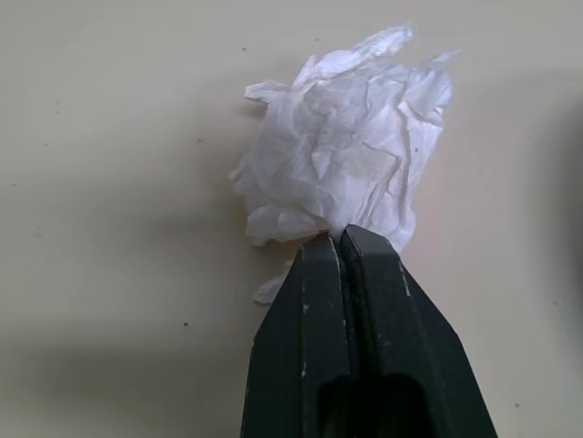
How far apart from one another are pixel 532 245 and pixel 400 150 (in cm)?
6.2

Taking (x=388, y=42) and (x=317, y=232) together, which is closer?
(x=317, y=232)

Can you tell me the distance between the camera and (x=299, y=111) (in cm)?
10.7

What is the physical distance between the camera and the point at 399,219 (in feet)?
0.348

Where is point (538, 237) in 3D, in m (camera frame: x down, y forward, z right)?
(0.006, 0.135, 0.079)

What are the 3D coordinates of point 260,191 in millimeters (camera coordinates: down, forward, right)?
(-7, 109, -8)

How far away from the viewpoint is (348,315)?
0.070 m

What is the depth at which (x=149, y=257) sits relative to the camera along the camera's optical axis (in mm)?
119

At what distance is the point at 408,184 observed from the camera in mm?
105

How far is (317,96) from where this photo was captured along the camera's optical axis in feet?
0.347

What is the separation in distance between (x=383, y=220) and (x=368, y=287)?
3.8cm

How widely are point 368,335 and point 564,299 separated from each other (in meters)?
0.091

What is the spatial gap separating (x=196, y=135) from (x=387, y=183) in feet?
0.246

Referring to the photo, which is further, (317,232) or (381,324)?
(317,232)

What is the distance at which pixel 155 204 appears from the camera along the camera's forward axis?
130 millimetres

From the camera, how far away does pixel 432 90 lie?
0.110 metres

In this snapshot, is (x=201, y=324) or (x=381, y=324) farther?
(x=201, y=324)
